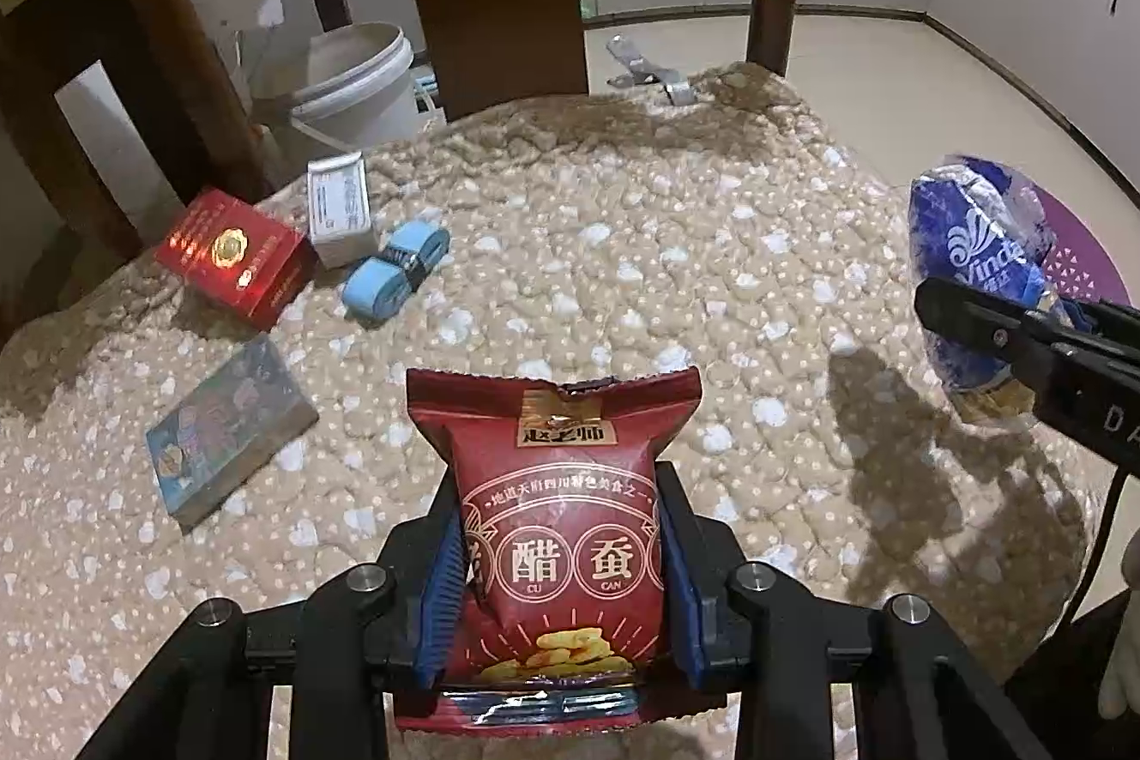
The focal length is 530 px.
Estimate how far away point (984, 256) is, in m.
0.128
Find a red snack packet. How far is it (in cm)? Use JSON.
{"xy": [560, 525], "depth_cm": 8.7}
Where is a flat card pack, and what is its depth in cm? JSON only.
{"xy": [230, 443], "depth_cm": 19.1}
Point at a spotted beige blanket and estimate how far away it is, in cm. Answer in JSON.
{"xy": [650, 250], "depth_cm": 25.9}
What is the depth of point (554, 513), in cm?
8.8
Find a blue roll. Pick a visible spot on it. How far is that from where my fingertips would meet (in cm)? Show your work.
Where the fingertips would meet: at (559, 476), depth ≈ 13.1 cm
Blue roll: at (395, 268), depth ≈ 25.3 cm
Ahead = object depth - fingertip depth = 25.3 - 13.1 = 12.2 cm
Right of the fingertips ≈ -8.3 cm
Down from the fingertips ≈ -7.0 cm
Total distance = √(ahead² + right² + down²) = √(12.2² + (-8.3)² + (-7.0)²) = 16.3 cm
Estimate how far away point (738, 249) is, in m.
0.255
